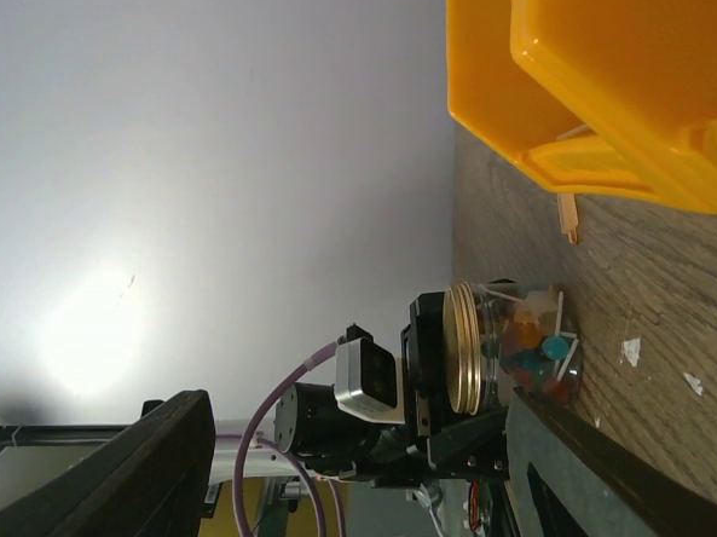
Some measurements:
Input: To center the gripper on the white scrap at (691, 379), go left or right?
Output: right
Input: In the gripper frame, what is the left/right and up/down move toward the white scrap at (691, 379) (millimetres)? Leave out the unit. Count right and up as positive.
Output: 123, -46
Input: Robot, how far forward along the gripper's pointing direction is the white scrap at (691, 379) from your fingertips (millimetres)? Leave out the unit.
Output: 66
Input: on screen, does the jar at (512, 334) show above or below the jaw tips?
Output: above
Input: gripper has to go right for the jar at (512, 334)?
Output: yes
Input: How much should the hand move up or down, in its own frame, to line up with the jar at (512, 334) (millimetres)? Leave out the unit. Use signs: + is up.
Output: -96
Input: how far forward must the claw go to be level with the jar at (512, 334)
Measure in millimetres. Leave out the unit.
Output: 164
